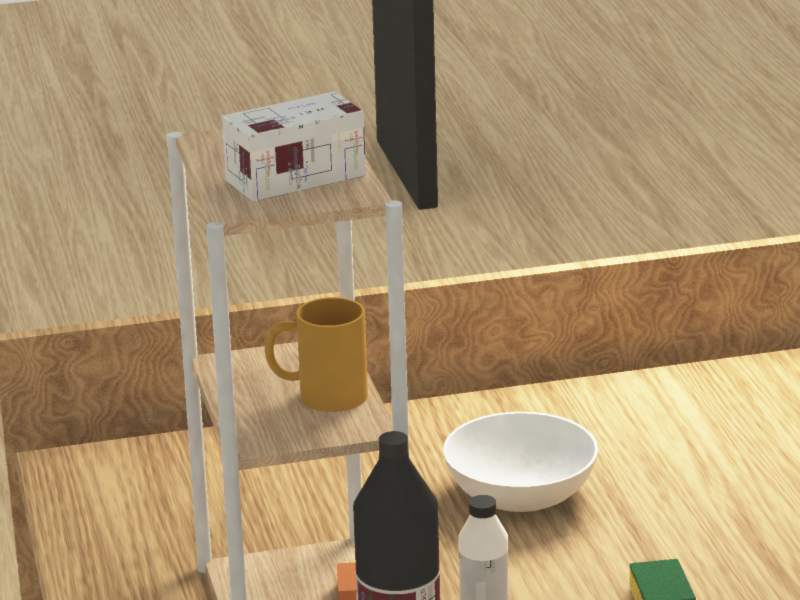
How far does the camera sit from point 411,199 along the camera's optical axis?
5860mm

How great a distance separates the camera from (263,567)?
9.734 ft

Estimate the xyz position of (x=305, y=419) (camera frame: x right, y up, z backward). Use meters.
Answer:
(-0.101, -0.127, -2.727)

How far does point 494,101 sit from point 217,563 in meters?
3.55

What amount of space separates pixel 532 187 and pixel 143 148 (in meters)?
0.97

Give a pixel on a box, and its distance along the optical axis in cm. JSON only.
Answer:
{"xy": [294, 146], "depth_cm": 258.2}

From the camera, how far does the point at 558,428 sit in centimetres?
317.1

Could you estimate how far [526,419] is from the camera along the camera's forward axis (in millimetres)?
3184

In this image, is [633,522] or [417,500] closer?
[417,500]

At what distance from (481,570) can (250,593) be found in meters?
0.28

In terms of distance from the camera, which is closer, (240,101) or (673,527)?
(673,527)

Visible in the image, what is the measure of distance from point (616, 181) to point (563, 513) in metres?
2.90

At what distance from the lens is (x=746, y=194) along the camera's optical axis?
19.139ft

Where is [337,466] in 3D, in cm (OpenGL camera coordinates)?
(-7.8, -20.8, -320.3)

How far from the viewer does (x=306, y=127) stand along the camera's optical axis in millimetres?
2581

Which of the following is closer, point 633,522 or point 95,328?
point 633,522

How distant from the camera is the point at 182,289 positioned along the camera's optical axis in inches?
111.25

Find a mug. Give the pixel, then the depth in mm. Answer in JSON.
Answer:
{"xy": [327, 353], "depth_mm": 2710}

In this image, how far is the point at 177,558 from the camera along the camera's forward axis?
301.4 centimetres
